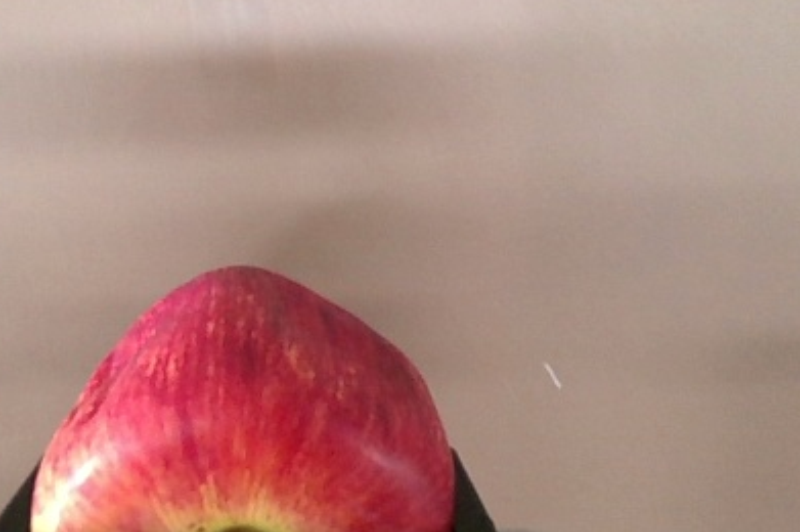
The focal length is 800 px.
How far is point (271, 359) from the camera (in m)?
0.118
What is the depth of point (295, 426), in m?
0.112
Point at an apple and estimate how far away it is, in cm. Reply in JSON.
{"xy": [244, 492], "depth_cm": 11.0}
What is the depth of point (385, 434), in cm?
11.5
